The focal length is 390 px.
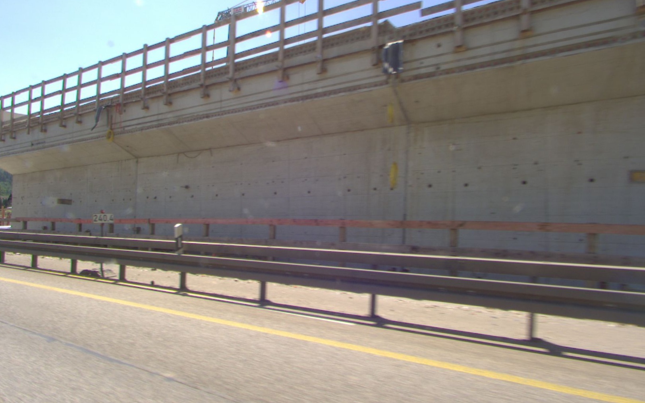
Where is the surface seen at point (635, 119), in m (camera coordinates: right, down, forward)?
(5.64, -1.42, 7.31)

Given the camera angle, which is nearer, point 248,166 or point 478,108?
point 478,108

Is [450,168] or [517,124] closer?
[517,124]

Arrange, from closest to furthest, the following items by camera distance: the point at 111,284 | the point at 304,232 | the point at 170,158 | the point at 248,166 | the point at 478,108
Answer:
1. the point at 111,284
2. the point at 478,108
3. the point at 304,232
4. the point at 248,166
5. the point at 170,158

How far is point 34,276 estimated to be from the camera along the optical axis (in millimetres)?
8621

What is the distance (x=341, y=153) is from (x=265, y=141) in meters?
2.51

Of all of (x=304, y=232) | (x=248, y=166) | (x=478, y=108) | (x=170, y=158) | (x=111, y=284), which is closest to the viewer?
(x=111, y=284)

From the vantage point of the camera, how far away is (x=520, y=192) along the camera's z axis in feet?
26.8

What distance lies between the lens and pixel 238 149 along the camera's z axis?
1193cm

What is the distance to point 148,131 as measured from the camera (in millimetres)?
12367

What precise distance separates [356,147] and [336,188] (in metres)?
1.15

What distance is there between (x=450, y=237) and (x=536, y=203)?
1.79m

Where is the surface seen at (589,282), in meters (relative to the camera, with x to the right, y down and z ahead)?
(2.86, 0.83, 4.30)

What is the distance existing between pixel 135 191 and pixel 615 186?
14.3 metres

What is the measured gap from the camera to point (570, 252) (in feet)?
25.3

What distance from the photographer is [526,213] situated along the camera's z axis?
26.6ft

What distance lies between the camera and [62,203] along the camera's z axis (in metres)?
17.0

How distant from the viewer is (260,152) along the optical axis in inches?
453

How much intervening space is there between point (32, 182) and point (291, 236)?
15.4 meters

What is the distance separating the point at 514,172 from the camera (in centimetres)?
821

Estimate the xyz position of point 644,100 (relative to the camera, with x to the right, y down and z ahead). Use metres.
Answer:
(5.73, -1.74, 7.24)

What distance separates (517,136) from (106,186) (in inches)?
575

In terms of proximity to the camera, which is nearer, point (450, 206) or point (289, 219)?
point (450, 206)
